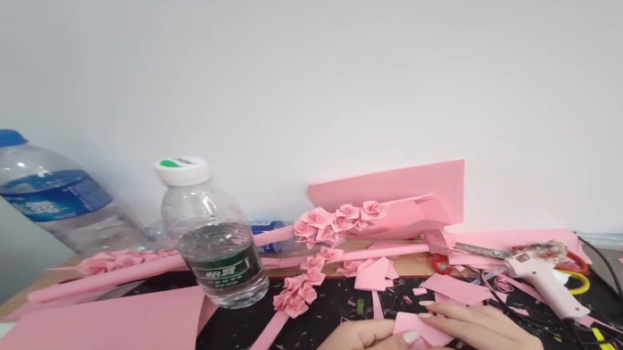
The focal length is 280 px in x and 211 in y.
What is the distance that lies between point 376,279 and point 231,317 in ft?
0.566

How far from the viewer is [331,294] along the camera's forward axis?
32.8 cm

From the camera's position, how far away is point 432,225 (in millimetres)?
349

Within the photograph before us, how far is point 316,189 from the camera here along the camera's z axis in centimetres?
37.7

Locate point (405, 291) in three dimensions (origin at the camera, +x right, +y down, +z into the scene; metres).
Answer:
(0.112, 0.193, 0.314)

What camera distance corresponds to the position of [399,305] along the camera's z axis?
0.294 m

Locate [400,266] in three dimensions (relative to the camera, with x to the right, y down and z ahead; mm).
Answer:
(120, 169, 360)

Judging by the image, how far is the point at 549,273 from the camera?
26.5 cm

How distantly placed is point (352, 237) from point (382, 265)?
0.299 feet

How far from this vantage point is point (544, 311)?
0.250 metres

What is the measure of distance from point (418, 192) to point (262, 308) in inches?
10.72

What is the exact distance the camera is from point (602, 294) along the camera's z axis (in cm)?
25.4

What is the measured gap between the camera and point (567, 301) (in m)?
0.229

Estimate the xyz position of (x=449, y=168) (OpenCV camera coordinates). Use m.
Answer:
(0.177, -0.015, 0.344)

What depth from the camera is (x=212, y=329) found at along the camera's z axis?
1.018 feet

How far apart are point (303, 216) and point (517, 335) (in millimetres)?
268
